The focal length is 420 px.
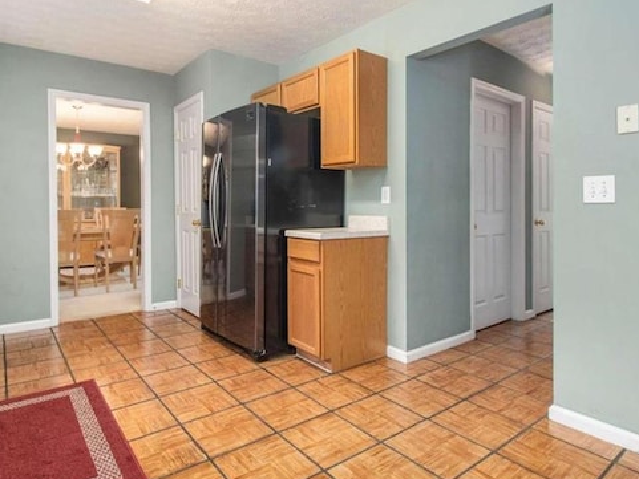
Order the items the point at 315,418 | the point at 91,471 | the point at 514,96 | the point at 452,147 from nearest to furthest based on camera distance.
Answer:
the point at 91,471 < the point at 315,418 < the point at 452,147 < the point at 514,96

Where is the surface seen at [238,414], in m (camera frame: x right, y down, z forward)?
(-0.41, 0.87, 2.11)

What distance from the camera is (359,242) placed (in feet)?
9.15

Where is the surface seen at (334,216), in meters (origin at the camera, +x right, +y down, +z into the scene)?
(0.11, -0.17, 3.21)

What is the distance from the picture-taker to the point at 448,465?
5.71 ft

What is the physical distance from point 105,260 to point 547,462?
484 cm

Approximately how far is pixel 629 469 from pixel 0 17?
14.3 feet

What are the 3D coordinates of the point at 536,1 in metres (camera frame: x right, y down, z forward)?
(1.07, -1.18, 2.12)

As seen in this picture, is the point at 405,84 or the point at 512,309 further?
the point at 512,309

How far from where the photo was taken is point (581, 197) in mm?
1982

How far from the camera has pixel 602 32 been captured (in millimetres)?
1894

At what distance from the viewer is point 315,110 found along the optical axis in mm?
3043

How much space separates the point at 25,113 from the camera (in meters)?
3.38

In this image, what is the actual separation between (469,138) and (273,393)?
2.34 meters

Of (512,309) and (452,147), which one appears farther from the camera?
(512,309)

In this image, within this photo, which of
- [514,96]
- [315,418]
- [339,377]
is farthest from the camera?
[514,96]

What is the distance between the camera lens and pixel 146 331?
3.49 m

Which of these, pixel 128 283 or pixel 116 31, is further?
pixel 128 283

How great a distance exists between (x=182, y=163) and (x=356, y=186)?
1876mm

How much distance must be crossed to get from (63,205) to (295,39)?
5.75 m

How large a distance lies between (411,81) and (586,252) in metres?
1.50

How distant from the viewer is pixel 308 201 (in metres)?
3.04

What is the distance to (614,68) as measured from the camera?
6.11 ft
